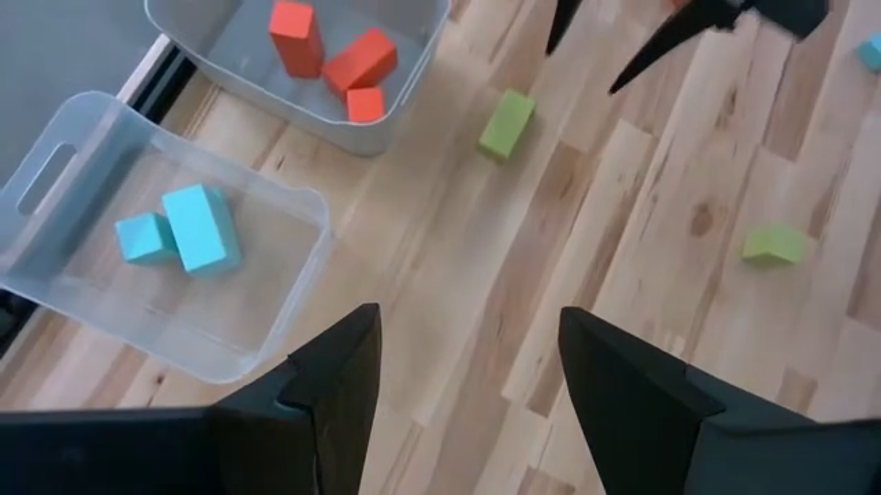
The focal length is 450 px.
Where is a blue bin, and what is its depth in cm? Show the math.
Pixel: (83, 193)
Endpoints: (112, 334), (199, 147)
Apparent span = sqrt((199 - 112)**2 + (334 - 147)**2) = 206 px
Physical span ~ 16.1 cm
Depth = focal length * physical span / apparent span = 450 * 16.1 / 206 = 35.2 cm
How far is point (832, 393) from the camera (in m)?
0.392
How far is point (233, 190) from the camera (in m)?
0.373
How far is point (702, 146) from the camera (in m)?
0.421
